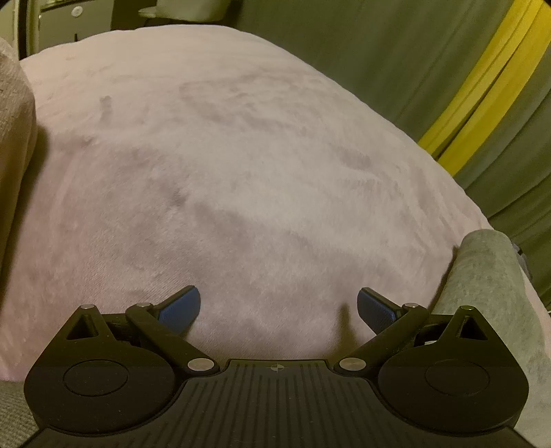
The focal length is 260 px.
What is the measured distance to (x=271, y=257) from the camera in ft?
0.592

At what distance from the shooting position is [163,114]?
0.228 metres

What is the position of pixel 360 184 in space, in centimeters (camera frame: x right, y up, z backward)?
(9.1, 5.3, -26.4)

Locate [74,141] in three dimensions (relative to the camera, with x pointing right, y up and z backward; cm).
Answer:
(-18.7, 8.7, -17.5)

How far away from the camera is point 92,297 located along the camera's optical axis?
11.8 cm

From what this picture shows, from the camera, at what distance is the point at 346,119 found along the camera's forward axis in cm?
35.1

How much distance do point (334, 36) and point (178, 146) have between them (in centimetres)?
109.7

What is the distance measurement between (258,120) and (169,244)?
0.182 metres

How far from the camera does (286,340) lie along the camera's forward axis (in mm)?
154

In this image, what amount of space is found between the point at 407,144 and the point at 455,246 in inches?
8.39

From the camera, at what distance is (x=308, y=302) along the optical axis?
173 mm

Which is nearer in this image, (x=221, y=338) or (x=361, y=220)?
(x=221, y=338)

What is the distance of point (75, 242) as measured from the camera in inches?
5.13

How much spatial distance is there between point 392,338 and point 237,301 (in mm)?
103

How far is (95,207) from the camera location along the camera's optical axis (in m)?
0.150

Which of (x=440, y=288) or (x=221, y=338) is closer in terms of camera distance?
(x=221, y=338)

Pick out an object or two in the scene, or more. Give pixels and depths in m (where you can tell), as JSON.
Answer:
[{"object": "pants", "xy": [492, 283], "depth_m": 0.168}, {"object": "beige cushion", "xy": [14, 131]}, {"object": "pink blanket", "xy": [224, 172], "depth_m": 0.207}]

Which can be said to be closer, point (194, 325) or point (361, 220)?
point (194, 325)
